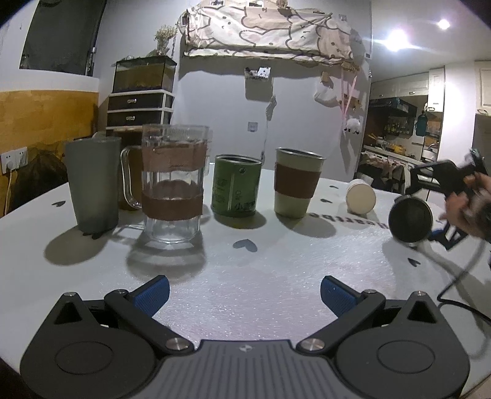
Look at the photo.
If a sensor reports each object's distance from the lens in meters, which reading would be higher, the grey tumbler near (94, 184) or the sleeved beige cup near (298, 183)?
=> The sleeved beige cup
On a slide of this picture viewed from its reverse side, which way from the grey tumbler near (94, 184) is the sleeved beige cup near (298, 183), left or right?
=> Left
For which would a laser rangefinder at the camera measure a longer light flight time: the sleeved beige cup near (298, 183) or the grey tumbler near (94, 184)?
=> The sleeved beige cup
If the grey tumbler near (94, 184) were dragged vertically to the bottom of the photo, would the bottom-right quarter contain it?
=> No
